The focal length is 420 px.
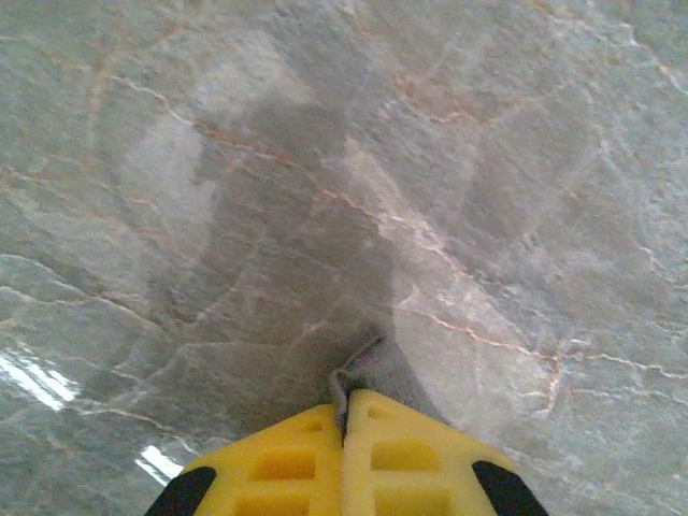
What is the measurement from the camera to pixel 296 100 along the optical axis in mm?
81

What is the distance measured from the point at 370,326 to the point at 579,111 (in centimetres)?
6.4

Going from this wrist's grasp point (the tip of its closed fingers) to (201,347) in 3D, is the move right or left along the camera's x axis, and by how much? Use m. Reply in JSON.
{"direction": "left", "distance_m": 0.030}

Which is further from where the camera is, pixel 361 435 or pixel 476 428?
pixel 476 428

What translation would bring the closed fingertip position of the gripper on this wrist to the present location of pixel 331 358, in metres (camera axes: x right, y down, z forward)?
(-0.003, -0.013, 0.000)

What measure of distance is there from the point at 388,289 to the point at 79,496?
8.2cm

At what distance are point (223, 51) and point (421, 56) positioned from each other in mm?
38

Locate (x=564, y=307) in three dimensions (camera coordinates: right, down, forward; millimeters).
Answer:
(54, 12, 100)

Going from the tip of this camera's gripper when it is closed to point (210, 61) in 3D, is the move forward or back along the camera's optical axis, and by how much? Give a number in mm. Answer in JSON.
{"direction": "back", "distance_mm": 17}

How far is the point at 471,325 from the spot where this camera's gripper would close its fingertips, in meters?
0.035

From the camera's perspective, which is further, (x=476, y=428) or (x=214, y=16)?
(x=476, y=428)

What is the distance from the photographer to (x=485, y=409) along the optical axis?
103 mm

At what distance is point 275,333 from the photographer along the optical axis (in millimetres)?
90

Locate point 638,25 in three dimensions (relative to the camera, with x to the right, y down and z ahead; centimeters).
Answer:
(6.2, -4.9, 8.7)

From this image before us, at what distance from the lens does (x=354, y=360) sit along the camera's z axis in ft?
0.309

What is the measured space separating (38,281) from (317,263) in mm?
54

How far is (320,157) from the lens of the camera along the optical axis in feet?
0.275

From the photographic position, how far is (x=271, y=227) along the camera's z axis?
8.5 cm

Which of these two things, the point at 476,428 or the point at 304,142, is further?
the point at 476,428

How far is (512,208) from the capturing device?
92 mm

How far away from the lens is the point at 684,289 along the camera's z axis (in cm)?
10.4

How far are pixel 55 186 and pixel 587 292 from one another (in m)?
0.116

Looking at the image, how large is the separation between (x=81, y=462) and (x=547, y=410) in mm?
110

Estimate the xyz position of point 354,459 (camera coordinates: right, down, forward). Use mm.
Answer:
(2, 31, 65)

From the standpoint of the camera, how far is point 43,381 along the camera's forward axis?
8.5 centimetres
